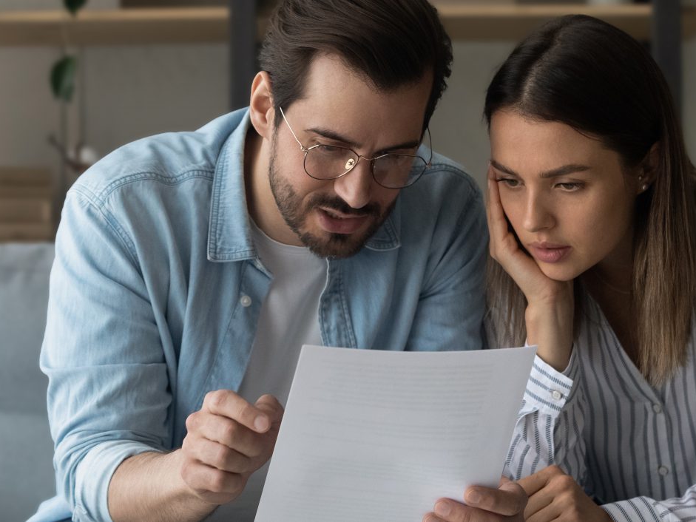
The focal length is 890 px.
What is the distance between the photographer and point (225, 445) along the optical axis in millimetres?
1001

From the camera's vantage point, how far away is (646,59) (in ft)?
4.38

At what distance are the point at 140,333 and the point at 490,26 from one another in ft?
6.55

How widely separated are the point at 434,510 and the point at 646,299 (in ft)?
1.85

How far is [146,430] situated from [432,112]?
0.66 meters

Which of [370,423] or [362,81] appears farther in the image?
[362,81]

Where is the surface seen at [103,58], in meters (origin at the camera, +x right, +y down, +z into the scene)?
(-0.85, -0.71, 3.12)

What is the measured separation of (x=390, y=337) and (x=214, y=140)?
1.47 ft

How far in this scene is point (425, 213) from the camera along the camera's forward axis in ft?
5.04

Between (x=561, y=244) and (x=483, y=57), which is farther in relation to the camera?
(x=483, y=57)

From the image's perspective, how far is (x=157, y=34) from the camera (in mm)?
3016

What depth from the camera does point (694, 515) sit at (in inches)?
50.2

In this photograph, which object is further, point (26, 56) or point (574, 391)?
point (26, 56)

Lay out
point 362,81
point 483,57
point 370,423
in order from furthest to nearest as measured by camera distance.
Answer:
point 483,57 → point 362,81 → point 370,423

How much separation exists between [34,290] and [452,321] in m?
0.82

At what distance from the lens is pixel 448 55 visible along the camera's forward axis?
1.42 metres

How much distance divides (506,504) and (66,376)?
25.2 inches

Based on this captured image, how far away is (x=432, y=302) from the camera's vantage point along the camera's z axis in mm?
1526

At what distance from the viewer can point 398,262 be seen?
4.99 feet

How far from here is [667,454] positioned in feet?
4.72

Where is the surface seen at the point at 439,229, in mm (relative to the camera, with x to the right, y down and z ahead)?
(159, -54, 1542)

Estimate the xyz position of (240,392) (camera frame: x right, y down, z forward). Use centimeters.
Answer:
(-17, 21, 144)

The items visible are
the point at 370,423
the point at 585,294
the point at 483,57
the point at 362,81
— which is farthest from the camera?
the point at 483,57
